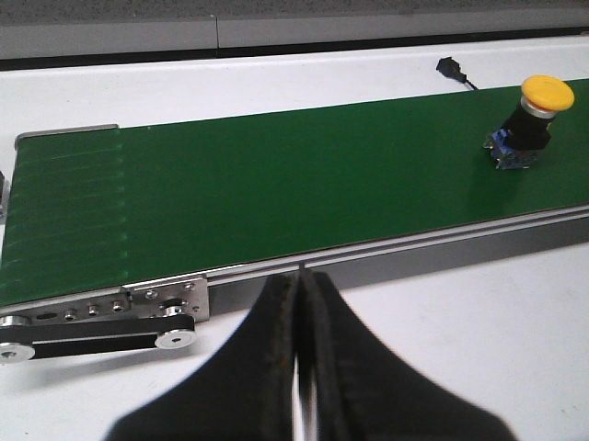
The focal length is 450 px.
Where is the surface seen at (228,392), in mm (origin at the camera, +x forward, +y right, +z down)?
(67, -10, 28)

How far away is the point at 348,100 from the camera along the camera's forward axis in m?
0.534

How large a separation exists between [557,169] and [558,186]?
2.0 centimetres

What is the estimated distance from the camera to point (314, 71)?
1.845ft

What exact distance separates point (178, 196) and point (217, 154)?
52 millimetres

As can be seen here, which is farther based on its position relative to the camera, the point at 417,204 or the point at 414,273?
the point at 414,273

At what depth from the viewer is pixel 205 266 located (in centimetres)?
30.6

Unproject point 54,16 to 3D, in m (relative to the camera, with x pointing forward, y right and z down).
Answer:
(0.480, -0.254, -0.194)

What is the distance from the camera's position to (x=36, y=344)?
27.2 centimetres

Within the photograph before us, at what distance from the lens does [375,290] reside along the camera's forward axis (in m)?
0.382

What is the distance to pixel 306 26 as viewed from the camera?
1.841 feet

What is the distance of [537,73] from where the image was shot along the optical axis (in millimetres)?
599

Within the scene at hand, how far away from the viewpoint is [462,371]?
0.345 meters

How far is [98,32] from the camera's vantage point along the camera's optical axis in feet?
1.663

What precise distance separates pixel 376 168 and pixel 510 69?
344mm

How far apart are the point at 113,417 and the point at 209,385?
11.24 inches

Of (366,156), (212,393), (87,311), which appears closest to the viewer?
(212,393)

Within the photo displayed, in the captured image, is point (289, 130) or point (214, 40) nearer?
point (289, 130)

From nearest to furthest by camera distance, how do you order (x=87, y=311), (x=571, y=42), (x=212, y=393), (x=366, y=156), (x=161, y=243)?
(x=212, y=393) < (x=87, y=311) < (x=161, y=243) < (x=366, y=156) < (x=571, y=42)

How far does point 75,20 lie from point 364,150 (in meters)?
0.347

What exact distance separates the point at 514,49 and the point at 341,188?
43.0cm

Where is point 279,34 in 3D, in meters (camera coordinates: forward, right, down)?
(0.563, -0.020, -0.206)
